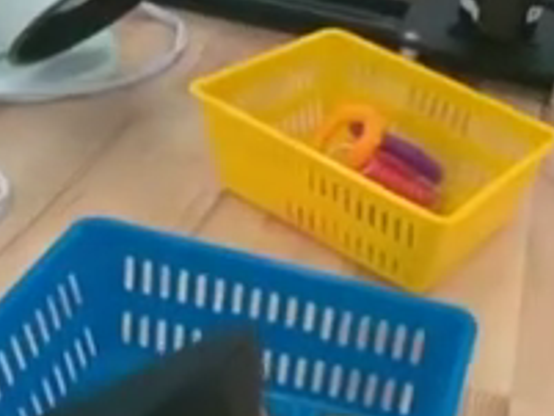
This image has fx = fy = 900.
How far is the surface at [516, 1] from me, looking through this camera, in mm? 575 mm.
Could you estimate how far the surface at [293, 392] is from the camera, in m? 0.360 m.
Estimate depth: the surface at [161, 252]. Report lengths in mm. 354 mm.
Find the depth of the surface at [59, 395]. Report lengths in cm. 35.2 cm.
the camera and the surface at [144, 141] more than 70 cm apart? No.
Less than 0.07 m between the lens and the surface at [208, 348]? No.
